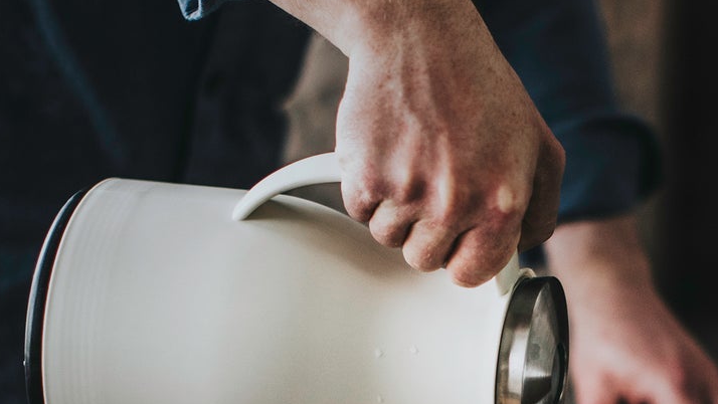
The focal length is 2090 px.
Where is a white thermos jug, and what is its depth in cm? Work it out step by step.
Pixel: (275, 345)
Edge pixels: (30, 318), (563, 377)
Size in pixels = √((563 - 30)² + (377 - 318)²) = 536 px
Actual size ≈ 23.2 cm
Depth = focal length × actual size / size in pixels = 2090 × 23.2 / 536 = 90.5 cm
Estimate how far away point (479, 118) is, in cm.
88.3
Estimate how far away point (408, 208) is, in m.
0.885
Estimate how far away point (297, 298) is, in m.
0.899
